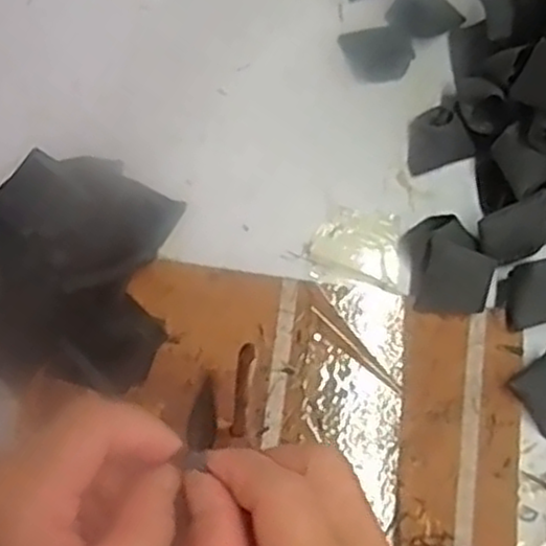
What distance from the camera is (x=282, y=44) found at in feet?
1.625

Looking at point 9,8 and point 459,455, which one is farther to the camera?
point 9,8

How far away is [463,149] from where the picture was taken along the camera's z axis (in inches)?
18.80

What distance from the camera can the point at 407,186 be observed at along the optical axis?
47.9 cm

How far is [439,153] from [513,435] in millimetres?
170

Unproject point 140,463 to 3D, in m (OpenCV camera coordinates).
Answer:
(-0.043, 0.062, 0.253)

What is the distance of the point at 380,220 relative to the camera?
47.2 centimetres

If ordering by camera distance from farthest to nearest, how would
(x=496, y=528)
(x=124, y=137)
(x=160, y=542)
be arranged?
(x=124, y=137), (x=496, y=528), (x=160, y=542)

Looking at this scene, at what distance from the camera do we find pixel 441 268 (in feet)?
1.445

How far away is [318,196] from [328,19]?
0.125 metres

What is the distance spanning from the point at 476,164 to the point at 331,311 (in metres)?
0.135

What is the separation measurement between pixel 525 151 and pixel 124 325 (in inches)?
9.68

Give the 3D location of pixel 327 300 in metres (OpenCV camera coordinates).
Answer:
(0.031, 0.016, 0.446)

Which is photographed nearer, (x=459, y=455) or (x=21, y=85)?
(x=459, y=455)

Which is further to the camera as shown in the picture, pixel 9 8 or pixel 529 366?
pixel 9 8

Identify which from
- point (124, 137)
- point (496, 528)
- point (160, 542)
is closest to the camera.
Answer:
point (160, 542)

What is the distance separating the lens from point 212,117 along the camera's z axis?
47.5cm

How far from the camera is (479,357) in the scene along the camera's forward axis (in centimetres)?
44.3

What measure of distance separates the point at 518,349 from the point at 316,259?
123mm

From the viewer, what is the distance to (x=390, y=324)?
17.53 inches

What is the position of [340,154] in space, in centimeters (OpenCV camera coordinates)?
(4.2, -7.4, 48.0)

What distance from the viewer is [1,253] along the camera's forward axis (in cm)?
42.9

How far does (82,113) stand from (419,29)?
0.225 m
